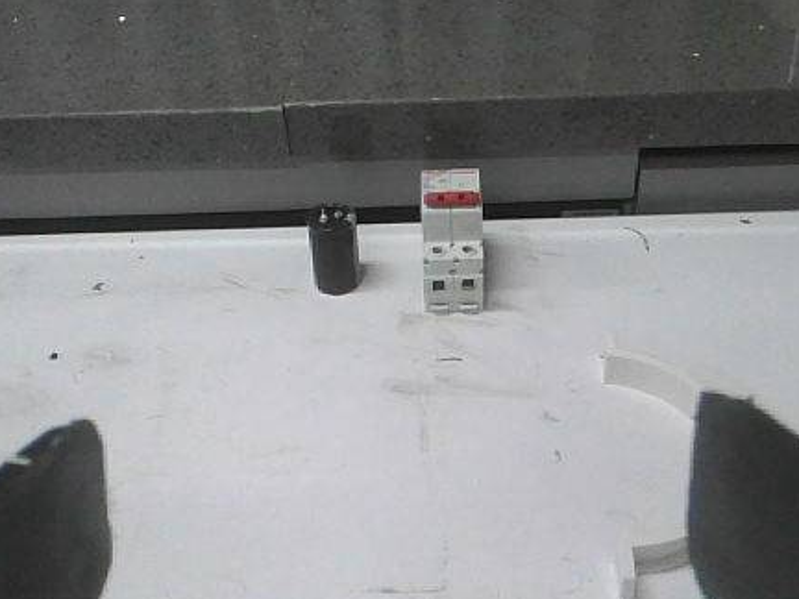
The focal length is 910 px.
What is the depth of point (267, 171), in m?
0.610
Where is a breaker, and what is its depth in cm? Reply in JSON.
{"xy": [454, 206], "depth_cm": 51.5}
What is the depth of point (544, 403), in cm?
48.3
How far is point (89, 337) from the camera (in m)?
0.552
